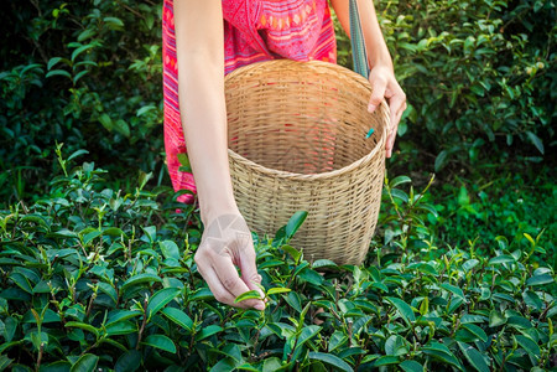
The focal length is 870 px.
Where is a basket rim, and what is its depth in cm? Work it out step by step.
Position in the image: (321, 174)
Opposite edges: (228, 148), (386, 130)
Span in the image = √((386 - 228)² + (148 - 130)²) = 159 px
True span ≈ 27.1 cm
Depth = focal length × true span / span in the image = 870 × 27.1 / 159 = 148.3 cm
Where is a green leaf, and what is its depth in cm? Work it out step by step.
Position in the image: (141, 279)
Opposite edges: (121, 287), (160, 278)
Span in the image = √((160 - 121)² + (287 - 278)²) = 40 px
True span ≈ 5.7 cm
Depth = focal length × true span / span in the image = 870 × 5.7 / 40 = 124.0 cm
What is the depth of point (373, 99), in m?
1.638
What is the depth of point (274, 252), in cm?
145.7
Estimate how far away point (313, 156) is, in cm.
190.1
